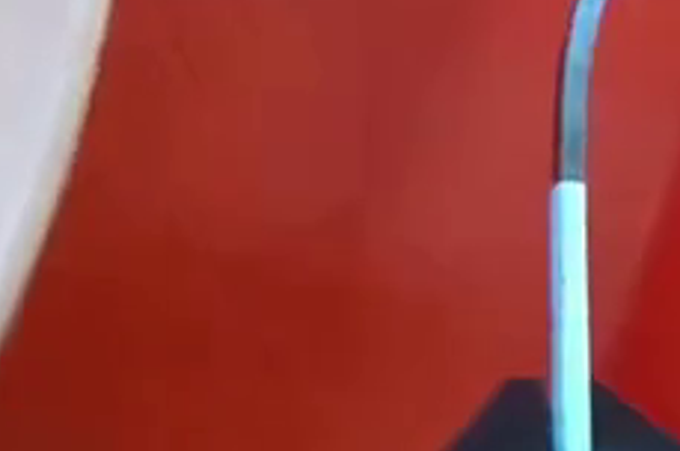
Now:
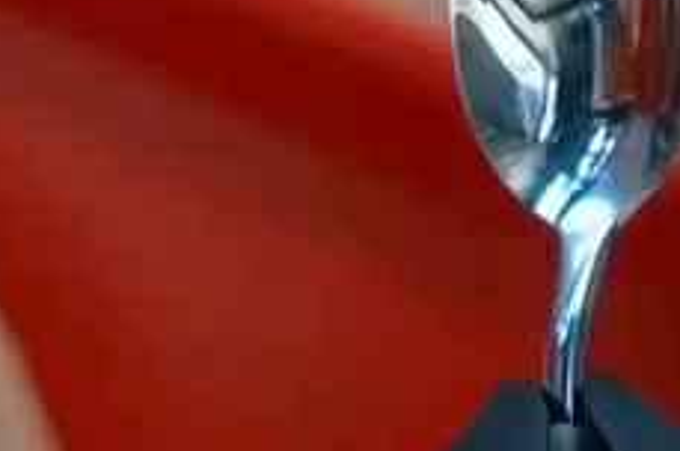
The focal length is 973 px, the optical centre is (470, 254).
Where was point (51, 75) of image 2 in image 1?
out of view
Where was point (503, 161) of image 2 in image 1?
out of view
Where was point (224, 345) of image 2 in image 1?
out of view
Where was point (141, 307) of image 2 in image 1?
out of view
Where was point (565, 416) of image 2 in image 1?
on the gripper
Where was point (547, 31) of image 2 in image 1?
out of view
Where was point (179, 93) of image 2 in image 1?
out of view
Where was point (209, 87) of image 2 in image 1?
out of view
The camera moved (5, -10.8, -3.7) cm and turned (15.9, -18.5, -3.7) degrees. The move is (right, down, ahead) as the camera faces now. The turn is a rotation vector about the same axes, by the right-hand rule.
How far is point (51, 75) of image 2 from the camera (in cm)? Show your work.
Same point in image 1: out of view, so can't triangulate
Estimated depth ≈ 17.5 cm
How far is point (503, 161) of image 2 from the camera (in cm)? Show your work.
Same point in image 1: out of view, so can't triangulate
Estimated depth ≈ 11.2 cm
